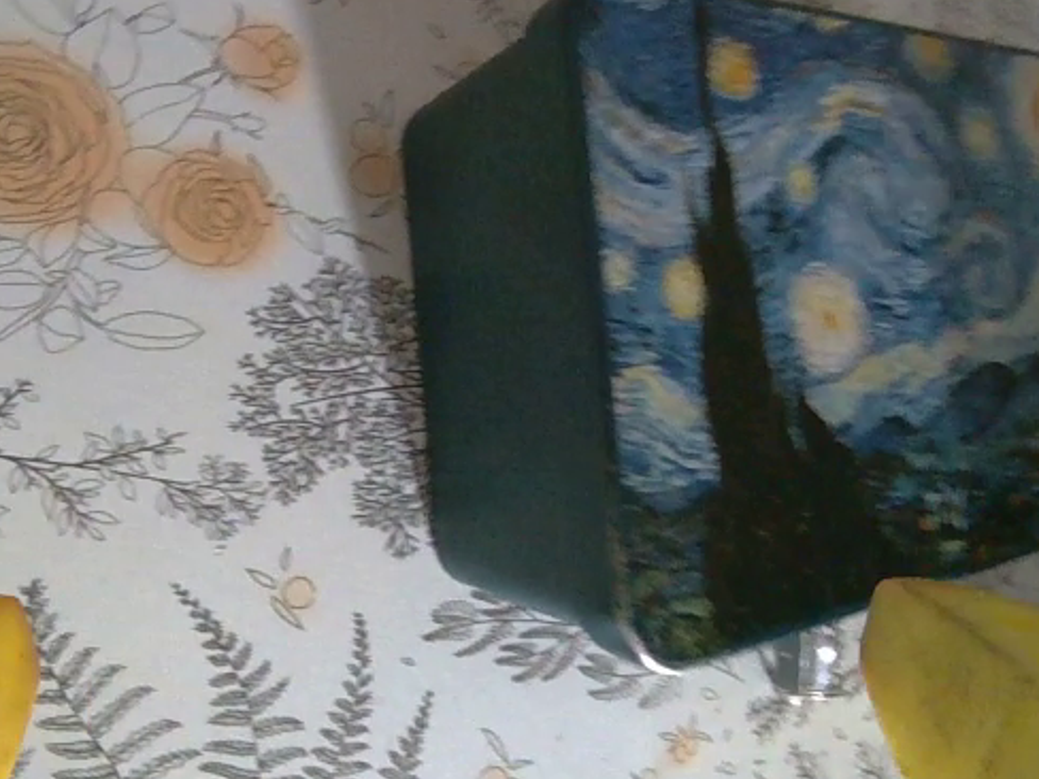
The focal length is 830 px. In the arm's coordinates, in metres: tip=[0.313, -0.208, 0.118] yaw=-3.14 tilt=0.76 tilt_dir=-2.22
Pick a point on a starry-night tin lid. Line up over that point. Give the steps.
Starry-night tin lid: at (846, 241)
Going straight down, the gripper lands at: (214, 537)
Error right in the image ≈ 0.113 m
Error up in the image ≈ 0.062 m
Image right, in the arm's axes = (cos(yaw), sin(yaw)) = (cos(-3.14), sin(-3.14)) = (-1.000, -0.002)
Image up, in the arm's axes = (-sin(yaw), cos(yaw)) = (0.002, -1.000)
Move = error right × image right + error up × image up = 0.113 × (-1.000, -0.002) + 0.062 × (0.002, -1.000) = (-0.113, -0.062) m
New position = tip + move = (0.313, -0.208) + (-0.113, -0.062) = (0.200, -0.270) m
Distance to move = √((-0.113)² + (-0.062)²) = 0.129 m
Lined up before moving (within 0.02 m)? 0.129 ≥ 0.02, so no
